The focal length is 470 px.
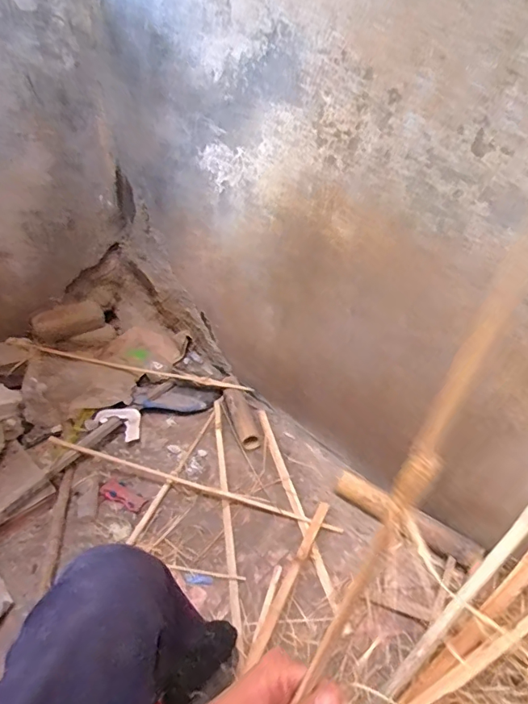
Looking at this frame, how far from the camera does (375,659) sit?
2.948 feet

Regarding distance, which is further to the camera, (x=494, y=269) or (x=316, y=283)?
(x=316, y=283)

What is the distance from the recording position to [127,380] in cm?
139.5

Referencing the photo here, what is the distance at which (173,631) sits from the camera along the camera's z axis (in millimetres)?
531

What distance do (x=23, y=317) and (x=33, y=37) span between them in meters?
0.740

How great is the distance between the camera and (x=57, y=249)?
142.8 centimetres

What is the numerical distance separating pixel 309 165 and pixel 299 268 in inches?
8.62

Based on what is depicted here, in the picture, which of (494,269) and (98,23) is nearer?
(494,269)

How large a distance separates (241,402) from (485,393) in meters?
0.680

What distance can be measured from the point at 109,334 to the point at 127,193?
45.5cm

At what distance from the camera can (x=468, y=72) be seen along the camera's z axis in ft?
2.132

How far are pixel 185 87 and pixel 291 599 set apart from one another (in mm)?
1157

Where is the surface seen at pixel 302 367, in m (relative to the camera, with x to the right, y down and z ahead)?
(0.102, 0.040, 1.254)

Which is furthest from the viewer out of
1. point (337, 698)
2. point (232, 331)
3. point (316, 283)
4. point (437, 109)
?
point (232, 331)

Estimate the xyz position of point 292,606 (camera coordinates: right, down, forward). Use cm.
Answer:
(5.9, 53.0, 99.0)

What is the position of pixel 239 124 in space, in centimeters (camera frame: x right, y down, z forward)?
(-5.3, -49.1, 99.9)

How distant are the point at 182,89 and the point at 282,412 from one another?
89.4cm

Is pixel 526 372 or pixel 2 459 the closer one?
pixel 526 372

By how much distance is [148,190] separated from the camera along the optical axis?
1352 millimetres

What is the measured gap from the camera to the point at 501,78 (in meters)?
0.628

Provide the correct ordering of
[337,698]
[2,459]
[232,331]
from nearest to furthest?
[337,698] → [2,459] → [232,331]

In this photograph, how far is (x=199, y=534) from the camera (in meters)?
1.081

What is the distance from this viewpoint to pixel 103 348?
1.504m
